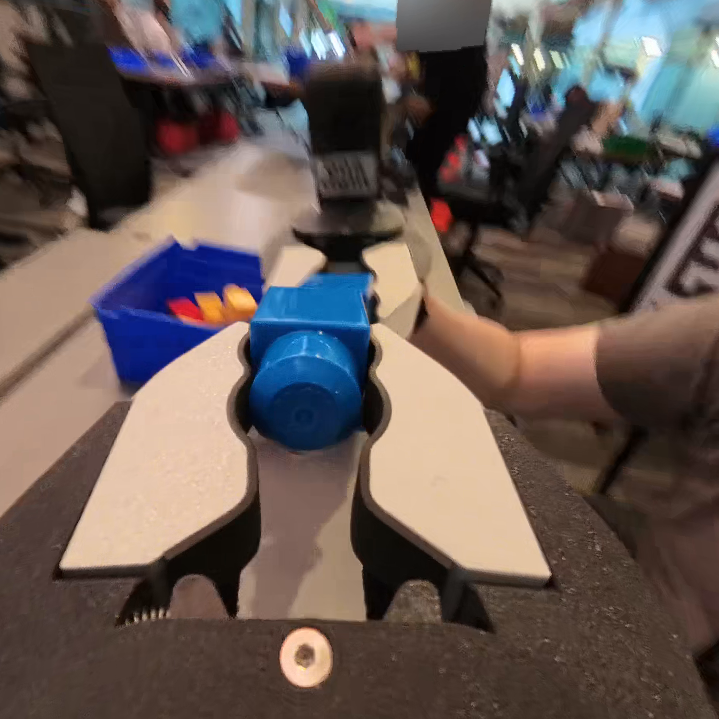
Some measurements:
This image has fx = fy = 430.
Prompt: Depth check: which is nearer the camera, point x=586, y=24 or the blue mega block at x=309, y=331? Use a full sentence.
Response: Point x=586, y=24 and the blue mega block at x=309, y=331 differ in depth, and the closer of them is the blue mega block at x=309, y=331.

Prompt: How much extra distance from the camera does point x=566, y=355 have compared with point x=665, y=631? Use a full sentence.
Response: Relative to point x=665, y=631, point x=566, y=355 is further back by 40.7cm.

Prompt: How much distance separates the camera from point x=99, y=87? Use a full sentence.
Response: Along the camera's viewing axis, point x=99, y=87 is 122.2cm out.

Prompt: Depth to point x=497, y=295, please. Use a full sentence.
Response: Measured from the camera, point x=497, y=295 is 260.9cm away.

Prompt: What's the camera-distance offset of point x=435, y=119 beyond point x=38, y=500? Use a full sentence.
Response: Depth-wise, point x=435, y=119 exceeds point x=38, y=500 by 184.8cm.

